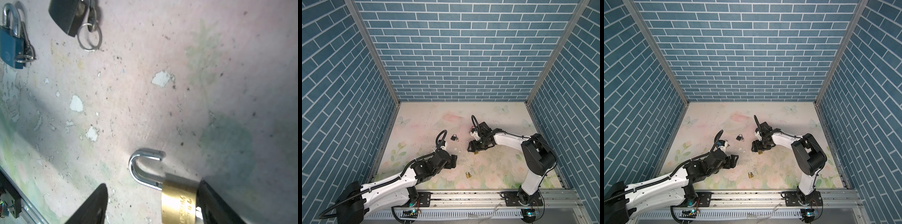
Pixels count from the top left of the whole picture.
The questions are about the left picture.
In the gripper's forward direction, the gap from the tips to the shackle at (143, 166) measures twenty-three millimetres.
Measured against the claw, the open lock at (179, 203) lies right.
